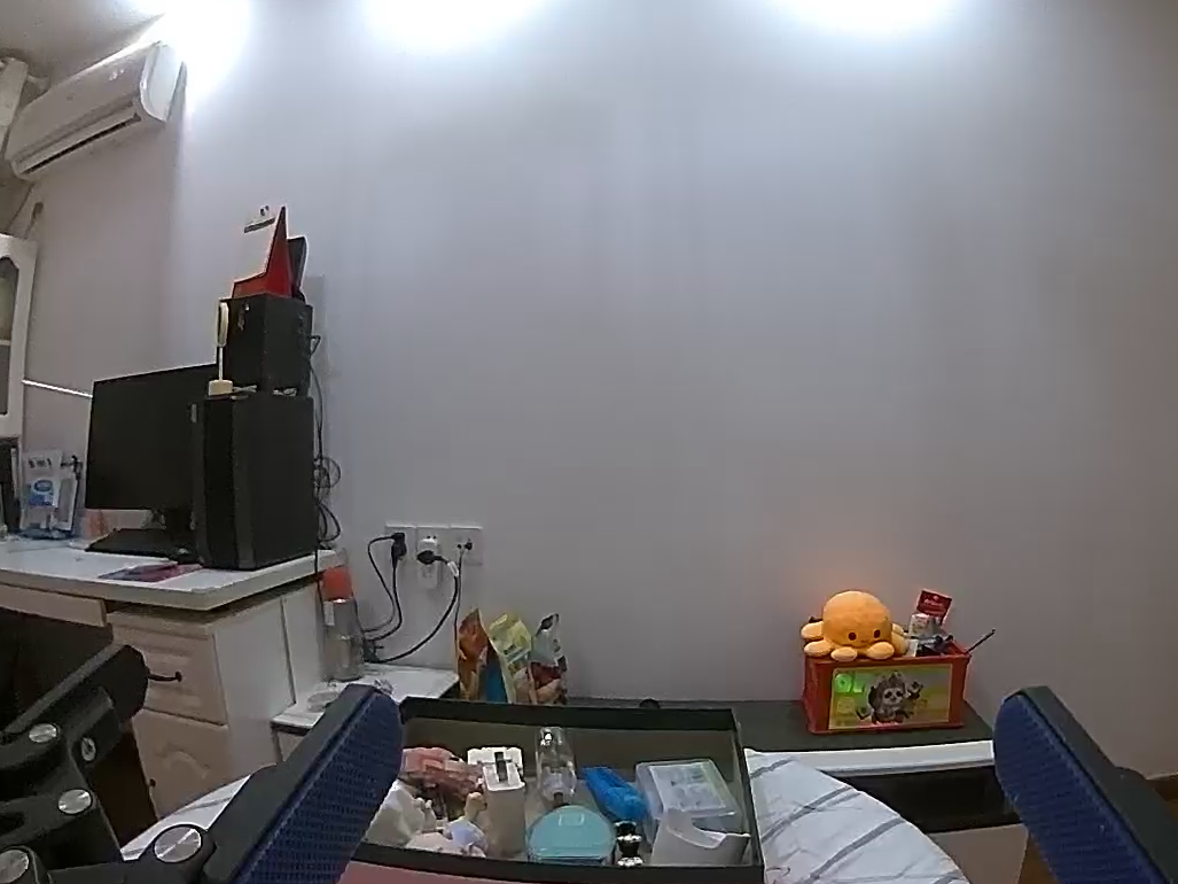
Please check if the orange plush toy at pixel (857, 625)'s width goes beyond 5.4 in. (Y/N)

Y

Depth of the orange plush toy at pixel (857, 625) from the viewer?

about 134.9 cm

